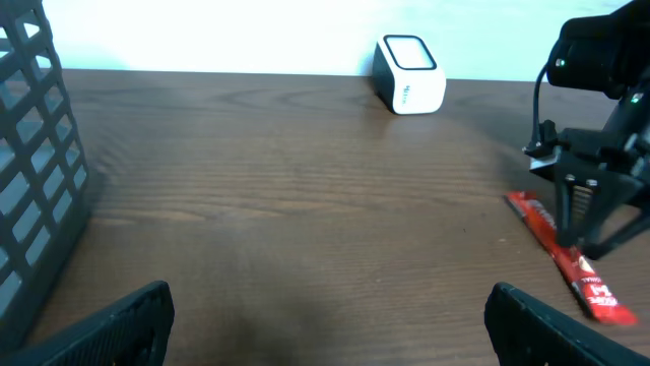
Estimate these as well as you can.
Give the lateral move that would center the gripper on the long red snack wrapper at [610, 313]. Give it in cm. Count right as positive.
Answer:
23.4
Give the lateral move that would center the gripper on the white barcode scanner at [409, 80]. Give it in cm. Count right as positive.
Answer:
12.0
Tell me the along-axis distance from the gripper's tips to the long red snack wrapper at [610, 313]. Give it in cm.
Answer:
12.4
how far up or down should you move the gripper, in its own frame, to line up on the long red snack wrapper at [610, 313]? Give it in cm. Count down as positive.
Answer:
14.2
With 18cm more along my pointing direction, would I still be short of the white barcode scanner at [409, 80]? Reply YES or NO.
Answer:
YES
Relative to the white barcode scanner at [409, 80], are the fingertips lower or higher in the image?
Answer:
lower
